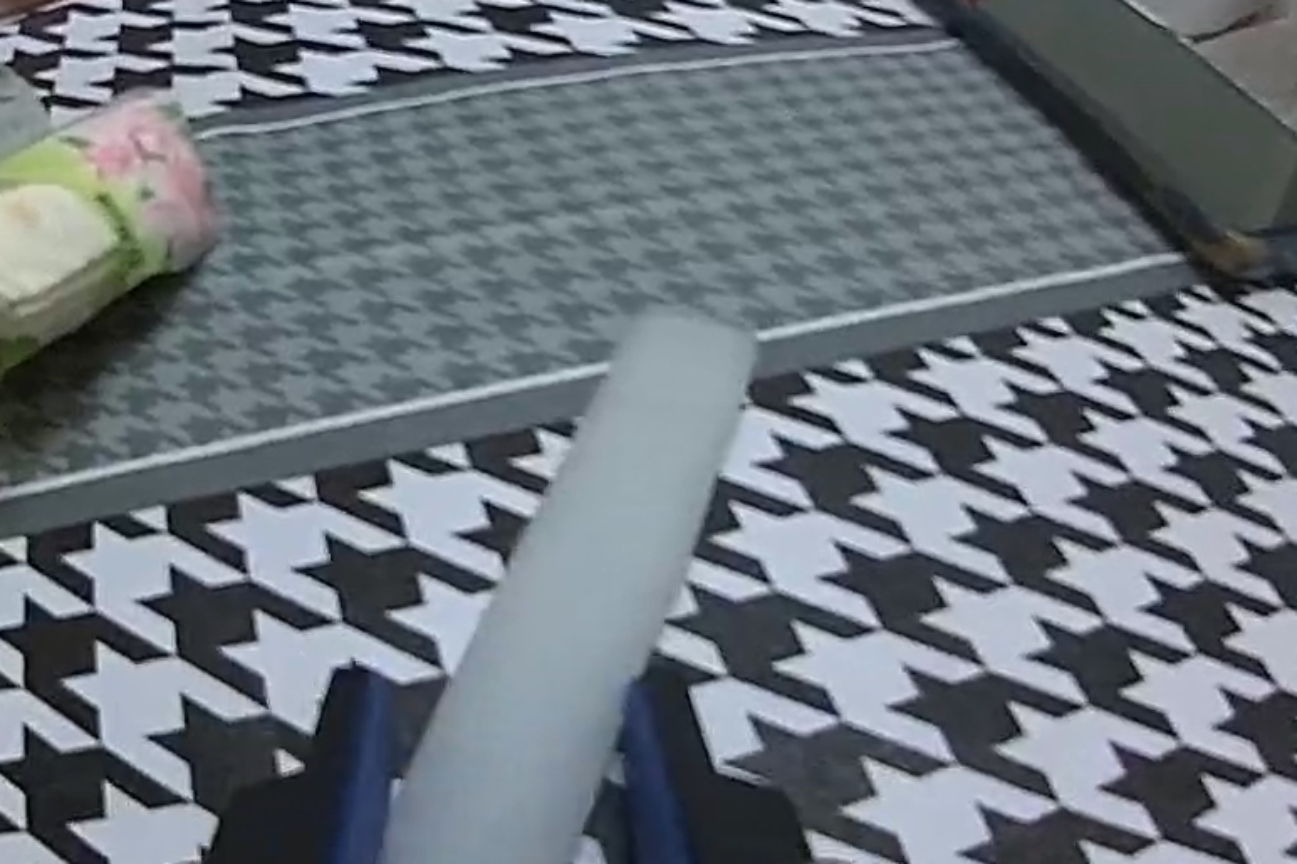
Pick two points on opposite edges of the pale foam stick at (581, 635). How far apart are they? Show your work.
Actual size ≈ 2.2 cm
Edges: (492, 598), (644, 662)
Size in pixels = √((644 - 492)² + (662 - 598)²) = 165 px
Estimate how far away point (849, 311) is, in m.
0.19
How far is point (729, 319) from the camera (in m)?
0.19
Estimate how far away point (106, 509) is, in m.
0.16
